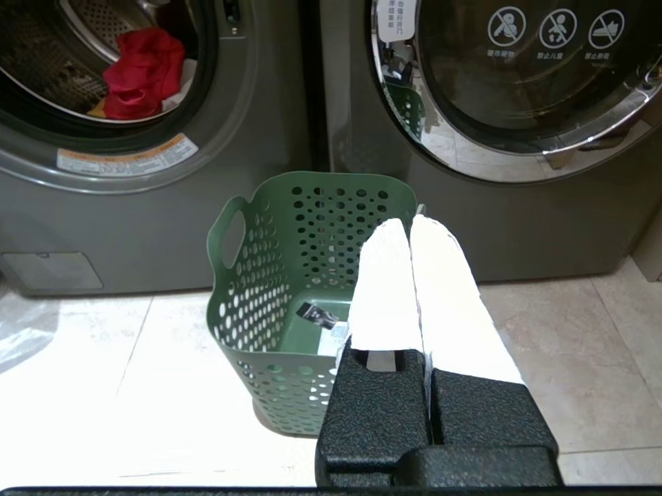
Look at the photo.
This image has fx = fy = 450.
From where the picture was taken, the surface at <576, 318> is about 0.928 m away.
Of the two, the surface at <555, 273> and the surface at <69, 470>, the one nearest the camera is the surface at <69, 470>.
The surface at <3, 461> lies at roughly 0.790 m from the camera.
The actual distance between the surface at <3, 461> and the surface at <535, 171> is close to 1.032 m.
